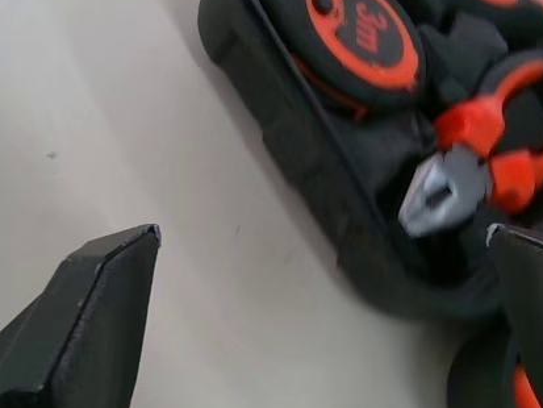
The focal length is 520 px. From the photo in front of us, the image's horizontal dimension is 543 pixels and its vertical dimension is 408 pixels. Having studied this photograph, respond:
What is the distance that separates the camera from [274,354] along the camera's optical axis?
0.146m

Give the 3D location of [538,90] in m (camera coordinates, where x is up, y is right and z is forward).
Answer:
(0.050, 0.117, 0.225)

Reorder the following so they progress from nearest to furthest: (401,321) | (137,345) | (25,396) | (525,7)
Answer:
(25,396), (137,345), (401,321), (525,7)

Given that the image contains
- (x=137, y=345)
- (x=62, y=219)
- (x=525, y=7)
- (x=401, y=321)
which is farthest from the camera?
(x=525, y=7)

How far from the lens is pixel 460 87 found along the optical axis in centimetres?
19.0

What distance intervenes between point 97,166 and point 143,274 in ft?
0.200

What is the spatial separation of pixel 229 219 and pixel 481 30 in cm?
13.6

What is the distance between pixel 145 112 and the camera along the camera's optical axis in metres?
0.158

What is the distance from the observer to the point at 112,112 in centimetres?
15.3

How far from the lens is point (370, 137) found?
0.161 metres

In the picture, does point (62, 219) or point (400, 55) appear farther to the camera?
point (400, 55)

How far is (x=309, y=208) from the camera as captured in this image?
0.173 meters

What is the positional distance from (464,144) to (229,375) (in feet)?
0.360

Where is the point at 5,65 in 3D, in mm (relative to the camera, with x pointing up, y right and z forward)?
(38, -73, 144)

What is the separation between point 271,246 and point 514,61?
133mm

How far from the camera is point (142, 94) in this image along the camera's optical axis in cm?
16.0

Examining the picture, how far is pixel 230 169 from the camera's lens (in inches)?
6.49

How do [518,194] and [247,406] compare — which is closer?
[247,406]

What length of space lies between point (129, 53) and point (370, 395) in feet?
0.423

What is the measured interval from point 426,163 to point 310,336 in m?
0.065

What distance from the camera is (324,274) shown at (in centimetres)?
16.6

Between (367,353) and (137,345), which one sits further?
(367,353)

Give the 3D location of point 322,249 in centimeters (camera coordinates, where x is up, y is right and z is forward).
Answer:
(-1.5, 1.7, 16.9)
